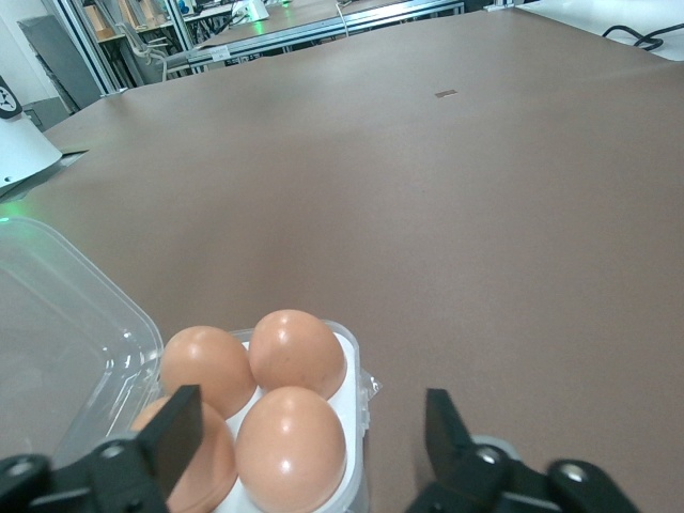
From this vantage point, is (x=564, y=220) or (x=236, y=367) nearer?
(x=236, y=367)

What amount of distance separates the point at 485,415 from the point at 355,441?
2.81 inches

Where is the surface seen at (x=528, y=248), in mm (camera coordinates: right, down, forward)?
(125, -7, 281)

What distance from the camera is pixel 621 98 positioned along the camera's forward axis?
1.449 ft

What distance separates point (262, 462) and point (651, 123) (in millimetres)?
446

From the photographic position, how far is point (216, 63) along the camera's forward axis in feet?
5.11

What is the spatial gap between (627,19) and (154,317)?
79.5 cm

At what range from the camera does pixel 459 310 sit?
0.816ft

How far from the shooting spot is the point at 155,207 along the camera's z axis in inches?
18.11

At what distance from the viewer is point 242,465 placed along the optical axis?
14.4 cm

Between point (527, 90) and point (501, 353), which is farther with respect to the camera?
point (527, 90)

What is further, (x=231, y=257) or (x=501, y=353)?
(x=231, y=257)

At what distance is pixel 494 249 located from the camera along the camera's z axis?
0.29 metres

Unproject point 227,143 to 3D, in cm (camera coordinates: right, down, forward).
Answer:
(-16.6, -16.2, 58.4)

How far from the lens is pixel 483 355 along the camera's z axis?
220 mm

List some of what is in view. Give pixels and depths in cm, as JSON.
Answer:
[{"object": "tray", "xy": [360, 398], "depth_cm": 17.7}, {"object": "lid", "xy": [64, 320], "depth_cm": 19.5}]

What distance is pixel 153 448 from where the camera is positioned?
0.378ft

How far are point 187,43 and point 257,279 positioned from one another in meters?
1.52
